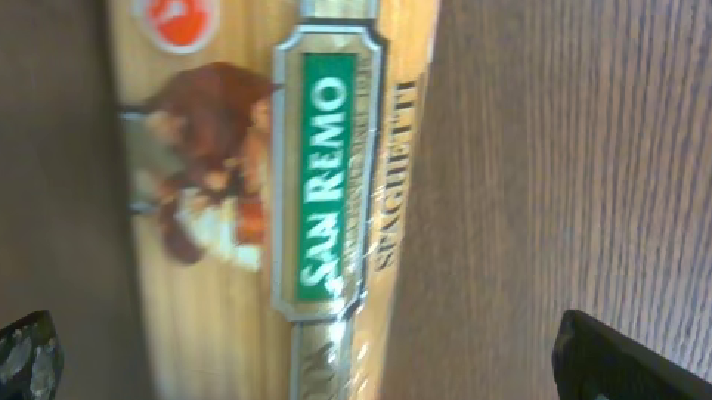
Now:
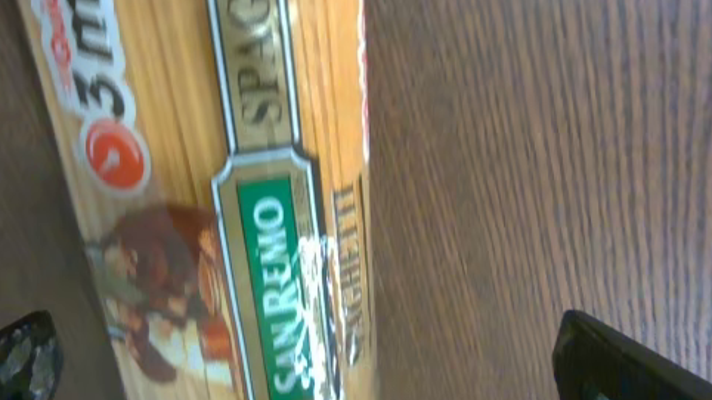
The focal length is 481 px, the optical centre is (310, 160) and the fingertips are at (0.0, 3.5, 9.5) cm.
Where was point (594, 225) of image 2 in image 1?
[641, 165]
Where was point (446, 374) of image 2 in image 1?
[461, 301]
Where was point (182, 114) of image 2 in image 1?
out of view
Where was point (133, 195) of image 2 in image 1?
[189, 54]
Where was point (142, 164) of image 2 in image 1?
[206, 19]
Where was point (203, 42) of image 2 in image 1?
out of view
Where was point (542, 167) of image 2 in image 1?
[602, 99]
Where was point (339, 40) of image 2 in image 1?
out of view
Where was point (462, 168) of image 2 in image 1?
[520, 88]
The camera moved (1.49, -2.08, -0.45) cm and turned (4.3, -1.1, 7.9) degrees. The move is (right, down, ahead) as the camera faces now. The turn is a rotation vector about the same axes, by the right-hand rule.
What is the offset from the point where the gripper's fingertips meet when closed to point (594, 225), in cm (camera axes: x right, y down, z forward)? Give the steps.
Same point in image 1: (641, 165)
Lens distortion: small
With the camera's turn undone = (641, 165) rotated by (-4.3, 1.1, -7.9) degrees = (655, 154)
Shift in y = 154 − 225 = -71 px
Pixels from centre = 154 − 160 = -6 px
Depth = (focal length × move down − pixels from centre × move ahead) / shift = (481 × (-2.08) − (-6) × (-0.45)) / (-71) = (-1000.48 − 2.7) / (-71) = -1003.18 / (-71) = 14.1 cm
Right of the camera = (x − centre x) × depth / focal length = (594 − 310) × 14.1 / 481 = 8.3 cm
Down from the camera = (y − centre y) × depth / focal length = (225 − 160) × 14.1 / 481 = 1.9 cm
From the fingertips = (right, down, depth) − fingertips = (8.3, 1.9, 14.1) − (0.0, 3.5, 9.5) = (8.3, -1.6, 4.6) cm
Between the fingers? no
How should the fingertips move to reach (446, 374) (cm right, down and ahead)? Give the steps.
Same point in image 1: (461, 301)
Lens distortion: small
With the camera's turn undone = (461, 301) rotated by (-4.3, 1.1, -7.9) degrees = (496, 318)
Shift in y = 318 − 374 = -56 px
Pixels from centre = 318 − 160 = 158 px
Depth = (focal length × move down − pixels from centre × move ahead) / shift = (481 × (-2.08) − 158 × (-0.45)) / (-56) = (-1000.48 − (-71.1)) / (-56) = -929.38 / (-56) = 16.6 cm
Right of the camera = (x − centre x) × depth / focal length = (446 − 310) × 16.6 / 481 = 4.7 cm
Down from the camera = (y − centre y) × depth / focal length = (374 − 160) × 16.6 / 481 = 7.4 cm
From the fingertips = (right, down, depth) − fingertips = (4.7, 7.4, 16.6) − (0.0, 3.5, 9.5) = (4.7, 3.9, 7.1) cm
Between the fingers? no
